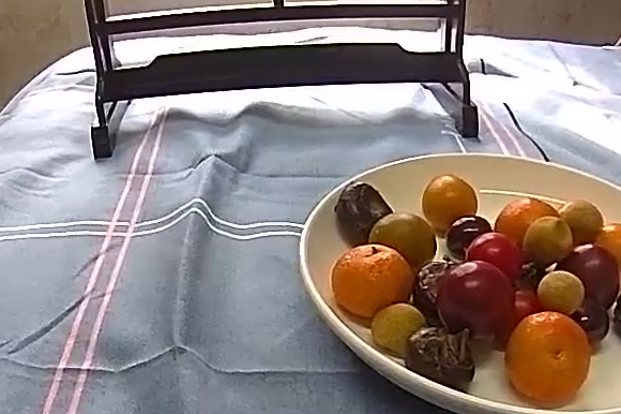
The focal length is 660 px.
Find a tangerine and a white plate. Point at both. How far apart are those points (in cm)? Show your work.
Tangerine: at (373, 275), depth: about 34.4 cm
White plate: at (403, 182), depth: about 44.5 cm
Offset across the image: about 7.8 cm
Depth offset = 44.5 - 34.4 = 10.1 cm
Total distance = sqrt(offset across the image^2 + depth offset^2) = sqrt(7.8^2 + 10.1^2) = 12.8 cm
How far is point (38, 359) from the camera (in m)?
0.353
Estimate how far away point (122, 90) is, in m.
0.607
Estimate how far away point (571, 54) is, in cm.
77.7
